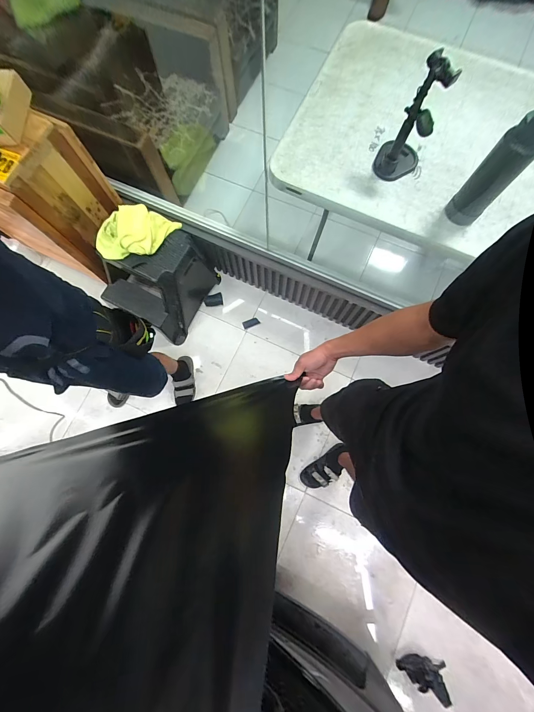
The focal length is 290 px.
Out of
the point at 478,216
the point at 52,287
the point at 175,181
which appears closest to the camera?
the point at 52,287

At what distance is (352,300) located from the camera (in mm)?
1244

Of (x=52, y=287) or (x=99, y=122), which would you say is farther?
(x=99, y=122)

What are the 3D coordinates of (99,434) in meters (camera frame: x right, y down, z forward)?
(-0.489, 0.228, 0.852)

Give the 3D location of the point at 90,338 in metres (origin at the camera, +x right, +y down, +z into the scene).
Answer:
(-0.415, -0.042, 0.687)

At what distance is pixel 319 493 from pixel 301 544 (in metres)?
0.237

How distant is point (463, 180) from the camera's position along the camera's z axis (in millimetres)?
867

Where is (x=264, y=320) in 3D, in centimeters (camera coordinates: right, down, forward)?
(-1.3, -18.7, 153.1)

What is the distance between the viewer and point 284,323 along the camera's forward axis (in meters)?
1.523

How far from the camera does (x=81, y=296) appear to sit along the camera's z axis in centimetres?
72.5

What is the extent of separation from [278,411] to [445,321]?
415 mm

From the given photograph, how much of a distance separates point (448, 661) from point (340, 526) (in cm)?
63.4

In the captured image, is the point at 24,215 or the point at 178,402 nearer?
the point at 24,215

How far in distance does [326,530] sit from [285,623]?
1.543ft

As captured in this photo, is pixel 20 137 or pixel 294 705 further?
pixel 20 137

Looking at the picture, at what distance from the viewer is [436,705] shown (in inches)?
45.47

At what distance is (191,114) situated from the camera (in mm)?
1390

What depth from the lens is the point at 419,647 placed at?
3.976 feet

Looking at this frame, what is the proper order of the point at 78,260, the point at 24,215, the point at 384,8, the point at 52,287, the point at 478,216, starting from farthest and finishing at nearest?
the point at 384,8
the point at 78,260
the point at 24,215
the point at 478,216
the point at 52,287

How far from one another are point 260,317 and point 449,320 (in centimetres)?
120.2

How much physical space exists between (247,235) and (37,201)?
77.9cm

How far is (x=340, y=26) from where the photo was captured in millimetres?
1908

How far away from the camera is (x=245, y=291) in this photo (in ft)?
5.188
